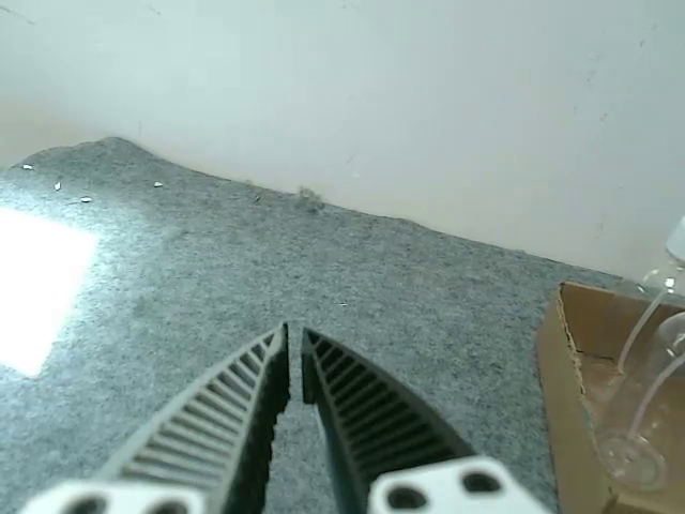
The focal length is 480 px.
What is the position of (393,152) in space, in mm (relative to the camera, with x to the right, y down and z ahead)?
(56, -117, 523)

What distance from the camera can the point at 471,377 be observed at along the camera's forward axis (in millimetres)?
370

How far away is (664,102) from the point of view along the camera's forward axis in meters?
0.420

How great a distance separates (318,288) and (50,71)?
45.1 centimetres

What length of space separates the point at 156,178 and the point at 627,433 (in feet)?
1.672

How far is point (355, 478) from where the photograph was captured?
81mm

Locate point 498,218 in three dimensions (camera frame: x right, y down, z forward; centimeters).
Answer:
(17.2, -4.6, 52.9)

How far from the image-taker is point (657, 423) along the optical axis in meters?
0.359

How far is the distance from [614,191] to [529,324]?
0.172 meters

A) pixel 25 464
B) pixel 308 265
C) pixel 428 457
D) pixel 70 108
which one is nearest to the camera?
pixel 428 457

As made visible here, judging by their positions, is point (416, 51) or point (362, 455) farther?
point (416, 51)

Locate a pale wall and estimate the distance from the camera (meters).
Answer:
(428, 107), 0.486 meters

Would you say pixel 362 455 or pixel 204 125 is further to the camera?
pixel 204 125

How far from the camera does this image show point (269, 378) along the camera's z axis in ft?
0.350

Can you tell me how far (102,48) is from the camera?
547mm

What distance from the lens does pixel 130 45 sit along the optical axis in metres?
0.532

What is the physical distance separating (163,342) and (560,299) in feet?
0.998

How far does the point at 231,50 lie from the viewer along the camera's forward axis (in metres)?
0.502
